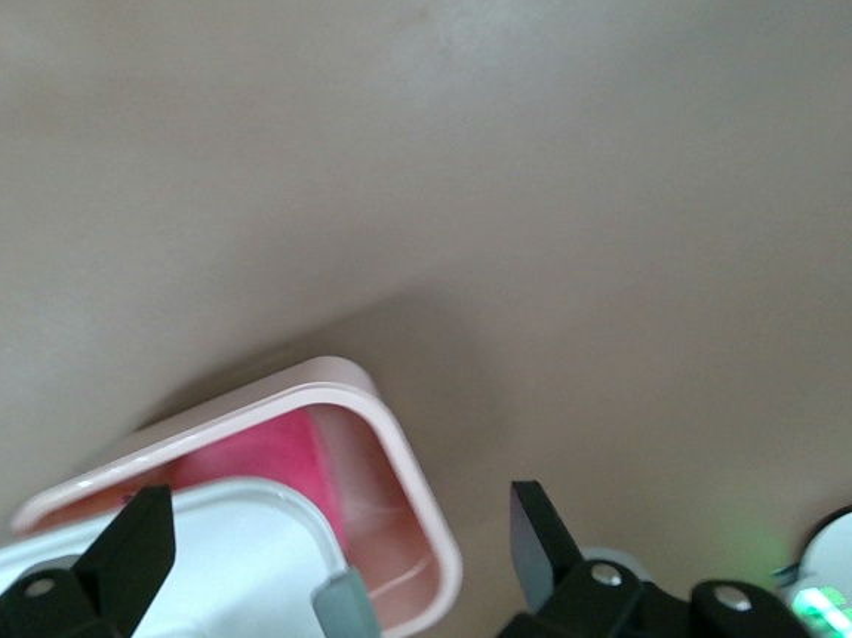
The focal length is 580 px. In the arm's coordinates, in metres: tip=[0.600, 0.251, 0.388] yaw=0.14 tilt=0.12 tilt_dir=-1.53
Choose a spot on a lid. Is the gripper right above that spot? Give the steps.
Lid: pixel (261, 570)
Going straight down, the gripper lands at: (370, 254)
Offset right in the picture ≈ -0.053 m
Offset up in the picture ≈ -0.120 m
Picture right, in the arm's axes = (cos(yaw), sin(yaw)) = (cos(0.14), sin(0.14)) = (0.990, 0.140)
Picture up, in the arm's axes = (-sin(yaw), cos(yaw)) = (-0.140, 0.990)
Move = offset right · picture right + offset up · picture up = -0.053 · (0.990, 0.140) + (-0.120) · (-0.140, 0.990) = (-0.036, -0.126) m
New position = tip + move = (0.600, 0.251) + (-0.036, -0.126) = (0.564, 0.125) m
Distance to move = √((-0.036)² + (-0.126)²) = 0.131 m
Lined up (within 0.02 m)? 0.131 ≥ 0.02, so no
